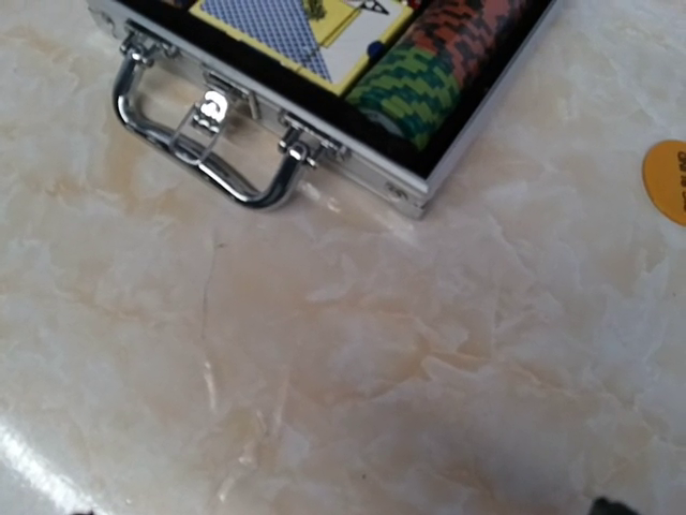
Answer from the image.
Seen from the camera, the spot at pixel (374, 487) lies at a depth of 8.2 in.
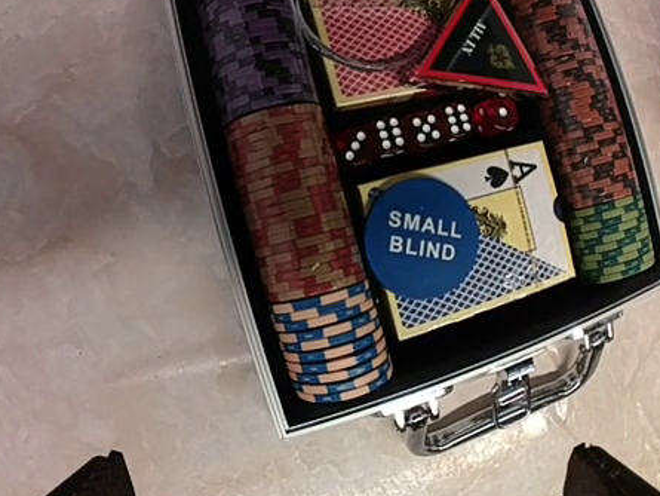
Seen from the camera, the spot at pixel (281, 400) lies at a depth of 7.6 in.
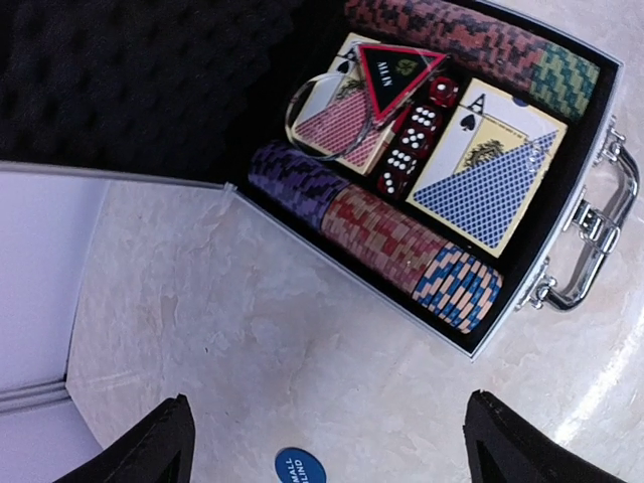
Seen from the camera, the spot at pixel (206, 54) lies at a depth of 7.1 in.
